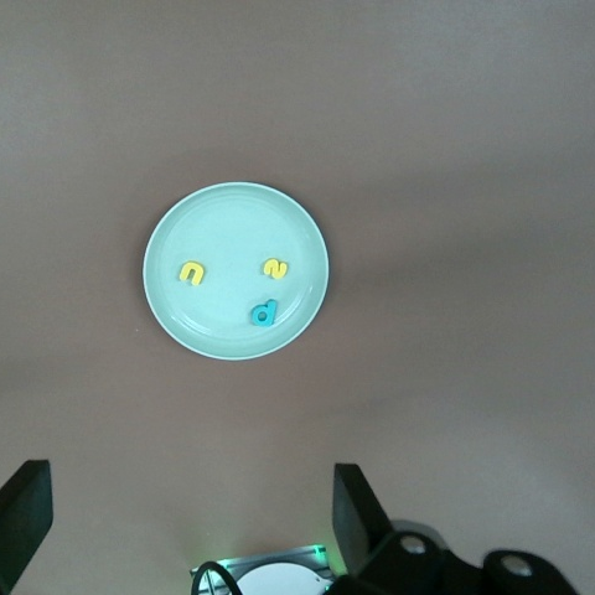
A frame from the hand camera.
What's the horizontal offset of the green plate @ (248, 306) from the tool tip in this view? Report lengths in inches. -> right: 1.5in
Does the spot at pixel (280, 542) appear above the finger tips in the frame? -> no
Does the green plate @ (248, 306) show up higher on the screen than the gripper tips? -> yes
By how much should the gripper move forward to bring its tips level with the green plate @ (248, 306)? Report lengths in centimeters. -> 38.7cm
